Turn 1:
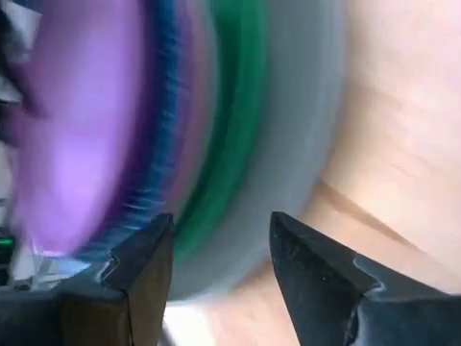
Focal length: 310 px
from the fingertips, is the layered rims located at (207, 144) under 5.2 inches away yep
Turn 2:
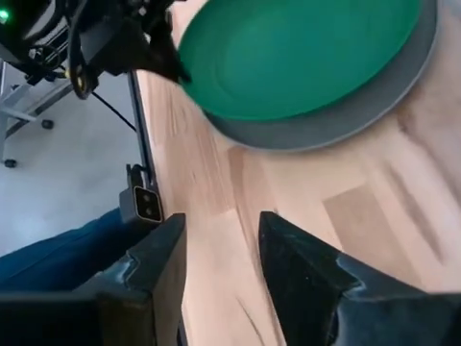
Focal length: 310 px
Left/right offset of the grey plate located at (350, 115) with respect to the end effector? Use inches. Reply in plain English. The TCP must translate sideways to align with the grey plate located at (350, 115), by 5.3 inches to the right.
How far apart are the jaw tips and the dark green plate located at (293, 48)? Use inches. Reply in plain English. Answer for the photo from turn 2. Straight-line range from the fingertips to the dark green plate located at (293, 48): 11.9 inches.
